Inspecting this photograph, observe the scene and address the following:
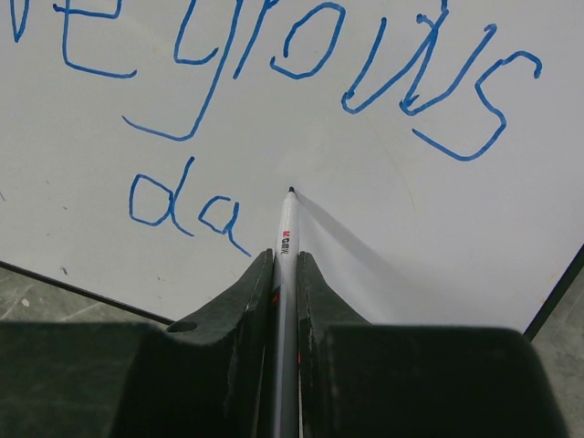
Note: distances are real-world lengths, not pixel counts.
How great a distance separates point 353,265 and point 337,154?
6.2 centimetres

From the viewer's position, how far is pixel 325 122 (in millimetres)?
174

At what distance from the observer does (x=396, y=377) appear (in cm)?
3.2

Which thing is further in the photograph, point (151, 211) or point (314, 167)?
point (151, 211)

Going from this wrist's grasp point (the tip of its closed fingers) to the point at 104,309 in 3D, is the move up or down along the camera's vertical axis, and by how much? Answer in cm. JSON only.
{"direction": "down", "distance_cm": 5.7}

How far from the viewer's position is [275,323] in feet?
0.365

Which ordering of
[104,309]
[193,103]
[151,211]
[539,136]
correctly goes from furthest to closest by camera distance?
[104,309]
[151,211]
[193,103]
[539,136]

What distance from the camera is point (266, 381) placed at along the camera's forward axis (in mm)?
95

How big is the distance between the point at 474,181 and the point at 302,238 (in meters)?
0.091

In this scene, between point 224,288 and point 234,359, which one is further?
point 224,288

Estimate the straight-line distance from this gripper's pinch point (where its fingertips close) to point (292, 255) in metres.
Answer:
0.010

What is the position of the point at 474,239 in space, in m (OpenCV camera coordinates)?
(0.088, 0.011, 0.181)

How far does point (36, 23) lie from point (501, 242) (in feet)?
0.863

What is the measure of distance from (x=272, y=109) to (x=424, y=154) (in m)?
0.077

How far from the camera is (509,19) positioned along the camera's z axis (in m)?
0.143

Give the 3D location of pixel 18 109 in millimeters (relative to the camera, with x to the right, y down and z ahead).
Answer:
(-165, -63, 209)

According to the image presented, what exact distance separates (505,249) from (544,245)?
0.058 feet

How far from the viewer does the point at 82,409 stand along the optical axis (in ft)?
0.099

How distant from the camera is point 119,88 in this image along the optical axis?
0.190 m

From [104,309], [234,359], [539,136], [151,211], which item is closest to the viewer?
[234,359]

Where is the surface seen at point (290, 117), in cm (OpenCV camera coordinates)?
(-0.4, -4.9, 17.7)

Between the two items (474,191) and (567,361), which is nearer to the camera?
(474,191)

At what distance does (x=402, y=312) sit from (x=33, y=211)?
9.63 inches

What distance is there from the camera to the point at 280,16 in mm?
160

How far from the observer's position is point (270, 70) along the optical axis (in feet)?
0.557

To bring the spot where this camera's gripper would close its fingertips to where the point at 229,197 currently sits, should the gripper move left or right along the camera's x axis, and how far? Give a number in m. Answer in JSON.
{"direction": "left", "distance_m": 0.033}

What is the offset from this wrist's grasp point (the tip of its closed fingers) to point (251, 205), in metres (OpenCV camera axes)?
(-0.021, -0.025, 0.050)
